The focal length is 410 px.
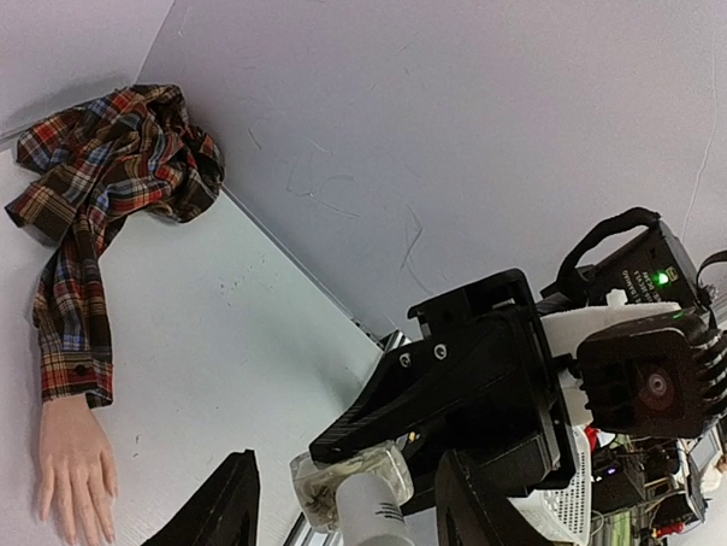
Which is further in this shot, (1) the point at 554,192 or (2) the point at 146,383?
(1) the point at 554,192

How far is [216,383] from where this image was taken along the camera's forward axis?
1.739 feet

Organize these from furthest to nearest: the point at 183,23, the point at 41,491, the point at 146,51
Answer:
1. the point at 146,51
2. the point at 183,23
3. the point at 41,491

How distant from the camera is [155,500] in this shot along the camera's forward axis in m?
0.390

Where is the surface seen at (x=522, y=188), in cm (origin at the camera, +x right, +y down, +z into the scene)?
(23.7, -12.4, 56.9)

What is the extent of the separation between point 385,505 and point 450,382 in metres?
0.054

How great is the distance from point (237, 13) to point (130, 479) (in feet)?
2.311

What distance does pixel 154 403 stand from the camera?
456 millimetres

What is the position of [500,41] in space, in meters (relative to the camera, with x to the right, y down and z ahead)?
(0.187, -0.311, 0.474)

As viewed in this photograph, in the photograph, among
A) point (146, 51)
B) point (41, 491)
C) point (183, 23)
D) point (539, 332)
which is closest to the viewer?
point (539, 332)

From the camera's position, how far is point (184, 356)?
0.519 m

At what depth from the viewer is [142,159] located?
511 millimetres

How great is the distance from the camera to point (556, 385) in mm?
156

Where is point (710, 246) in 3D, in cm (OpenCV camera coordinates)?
(54.7, -3.7, 48.5)

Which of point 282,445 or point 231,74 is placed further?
point 231,74

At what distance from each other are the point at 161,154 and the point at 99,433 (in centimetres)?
39.5

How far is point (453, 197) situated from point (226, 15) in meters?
0.492

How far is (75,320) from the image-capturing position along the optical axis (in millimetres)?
393

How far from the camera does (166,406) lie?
46.5 cm

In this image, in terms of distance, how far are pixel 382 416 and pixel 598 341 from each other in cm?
7.4

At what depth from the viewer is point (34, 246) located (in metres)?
0.430

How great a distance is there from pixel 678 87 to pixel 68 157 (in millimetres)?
858

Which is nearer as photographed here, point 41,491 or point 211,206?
point 41,491
